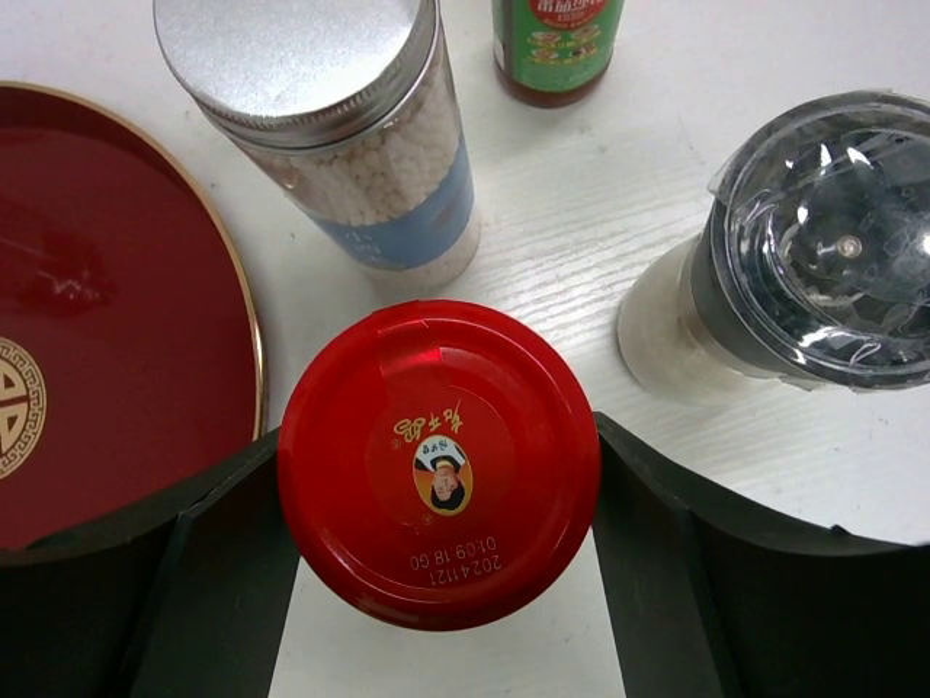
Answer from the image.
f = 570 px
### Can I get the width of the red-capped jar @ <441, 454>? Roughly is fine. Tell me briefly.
About 62 millimeters, judging by the image.

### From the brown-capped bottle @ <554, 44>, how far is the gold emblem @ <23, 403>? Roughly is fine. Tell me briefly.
Around 282 millimeters, point to point.

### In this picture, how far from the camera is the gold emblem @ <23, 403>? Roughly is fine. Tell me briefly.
Maybe 263 millimeters.

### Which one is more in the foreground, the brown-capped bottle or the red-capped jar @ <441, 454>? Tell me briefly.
That's the red-capped jar.

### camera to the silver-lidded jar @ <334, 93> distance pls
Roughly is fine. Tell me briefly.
Depth: 111 millimeters.

